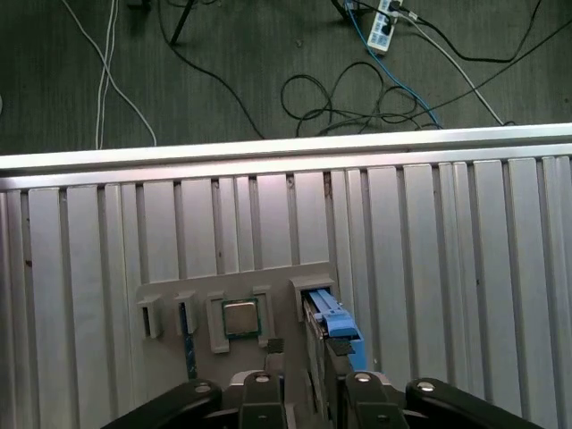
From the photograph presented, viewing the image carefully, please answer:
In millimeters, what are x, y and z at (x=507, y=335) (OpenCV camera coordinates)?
(245, 128, 385)

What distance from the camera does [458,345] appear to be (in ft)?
1.255

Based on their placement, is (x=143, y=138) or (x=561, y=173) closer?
(x=561, y=173)

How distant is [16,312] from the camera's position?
0.365 m

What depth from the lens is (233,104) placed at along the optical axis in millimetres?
1217

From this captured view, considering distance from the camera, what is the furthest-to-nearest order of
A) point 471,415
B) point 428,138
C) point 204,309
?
point 428,138 > point 204,309 > point 471,415

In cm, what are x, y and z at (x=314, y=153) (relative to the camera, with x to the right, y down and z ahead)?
(3.3, -7.1, 38.7)

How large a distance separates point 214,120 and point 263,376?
118.3 cm

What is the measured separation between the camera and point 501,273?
38.8 centimetres

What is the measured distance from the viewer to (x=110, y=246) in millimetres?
371

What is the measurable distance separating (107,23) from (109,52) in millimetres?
100

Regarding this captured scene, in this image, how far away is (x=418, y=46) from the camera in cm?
125.7

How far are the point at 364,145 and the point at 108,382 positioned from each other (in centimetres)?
36.7

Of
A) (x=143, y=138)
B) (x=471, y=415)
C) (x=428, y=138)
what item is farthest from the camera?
(x=143, y=138)

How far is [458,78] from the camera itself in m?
1.267

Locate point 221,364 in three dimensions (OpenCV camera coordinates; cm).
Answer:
(-6.4, 15.0, 36.3)

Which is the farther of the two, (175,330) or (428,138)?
(428,138)

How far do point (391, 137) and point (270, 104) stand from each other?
0.907 meters

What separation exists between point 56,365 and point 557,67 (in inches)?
66.91

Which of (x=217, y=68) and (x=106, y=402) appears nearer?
(x=106, y=402)

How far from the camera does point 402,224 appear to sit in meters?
0.389

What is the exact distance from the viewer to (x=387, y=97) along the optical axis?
124.7 centimetres

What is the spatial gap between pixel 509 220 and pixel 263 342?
11.91 inches
